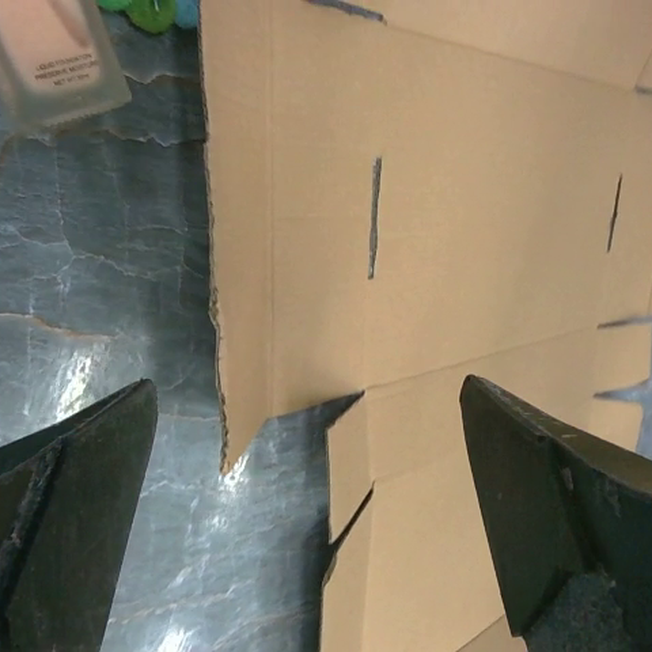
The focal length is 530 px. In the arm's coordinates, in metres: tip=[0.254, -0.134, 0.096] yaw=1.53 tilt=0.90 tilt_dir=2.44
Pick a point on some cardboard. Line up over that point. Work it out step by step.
Cardboard: pixel (451, 196)
Where the gripper would land: (214, 353)
Offset right in the picture ≈ 0.163 m
Offset up in the picture ≈ 0.058 m
Picture right, in the arm's axes = (cos(yaw), sin(yaw)) = (cos(1.53), sin(1.53)) = (0.041, 0.999)
Picture up, in the arm's axes = (-sin(yaw), cos(yaw)) = (-0.999, 0.041)
Move = offset right · picture right + offset up · picture up = 0.163 · (0.041, 0.999) + 0.058 · (-0.999, 0.041) = (-0.051, 0.165) m
New position = tip + move = (0.254, -0.134) + (-0.051, 0.165) = (0.203, 0.031) m
Distance to move = √((-0.051)² + 0.165²) = 0.173 m
Lined up before the move (within 0.02 m)? 0.173 ≥ 0.02, so no
